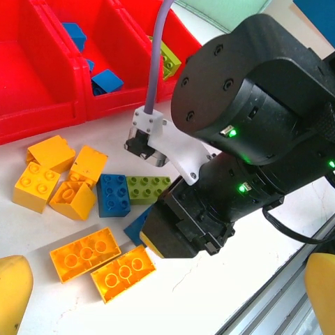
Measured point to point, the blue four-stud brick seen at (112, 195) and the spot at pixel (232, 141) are 20 centimeters apart.
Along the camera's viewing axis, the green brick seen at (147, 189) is 34 centimeters out.
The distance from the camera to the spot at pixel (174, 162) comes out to 23 centimeters.
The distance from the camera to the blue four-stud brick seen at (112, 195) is 31 centimeters.
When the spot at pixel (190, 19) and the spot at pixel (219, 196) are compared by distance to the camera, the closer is the spot at pixel (219, 196).
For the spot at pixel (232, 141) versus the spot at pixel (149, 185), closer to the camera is the spot at pixel (232, 141).
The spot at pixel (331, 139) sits 14 centimeters from the camera.
